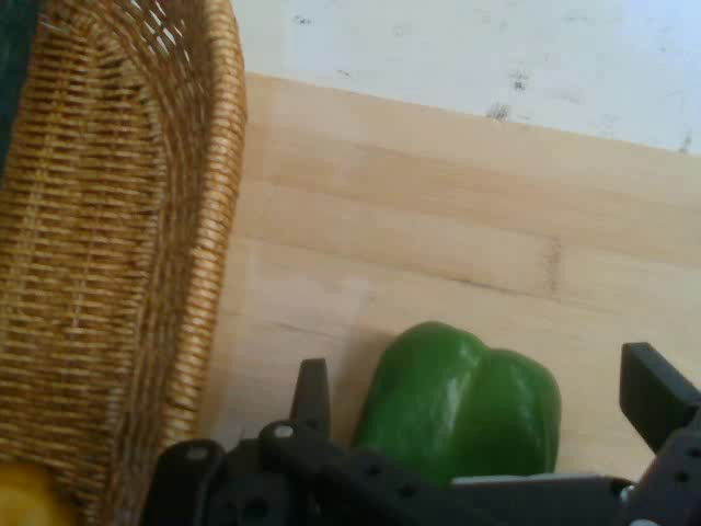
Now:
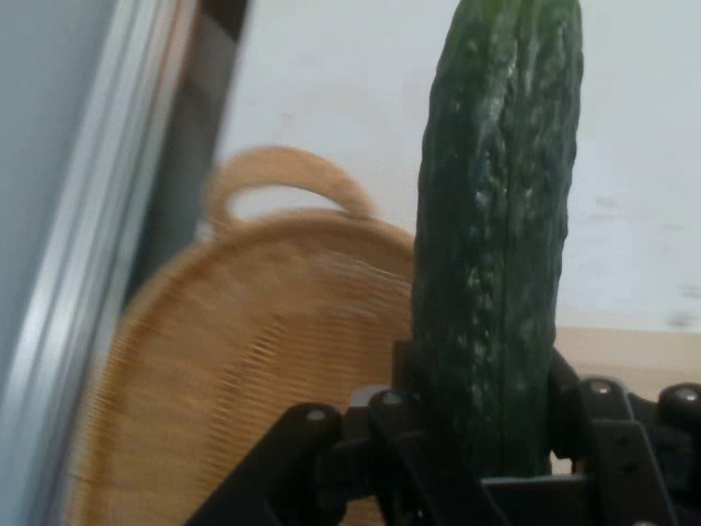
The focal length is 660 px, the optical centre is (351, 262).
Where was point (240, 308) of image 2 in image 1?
out of view
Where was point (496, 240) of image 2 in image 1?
out of view
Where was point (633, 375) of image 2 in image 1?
[424, 167]
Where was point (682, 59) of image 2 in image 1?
out of view
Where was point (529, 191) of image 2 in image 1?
out of view
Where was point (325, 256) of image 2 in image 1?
out of view
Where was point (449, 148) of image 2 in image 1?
out of view
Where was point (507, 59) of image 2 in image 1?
out of view
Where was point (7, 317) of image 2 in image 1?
out of view
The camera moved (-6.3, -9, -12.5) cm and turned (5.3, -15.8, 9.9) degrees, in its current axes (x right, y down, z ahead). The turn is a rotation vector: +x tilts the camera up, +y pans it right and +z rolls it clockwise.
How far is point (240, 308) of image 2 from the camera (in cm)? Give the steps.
Match in image 1: out of view, so can't triangulate
Depth ≈ 45.0 cm
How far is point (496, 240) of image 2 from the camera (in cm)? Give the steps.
Match in image 1: out of view, so can't triangulate
Depth ≈ 14.1 cm
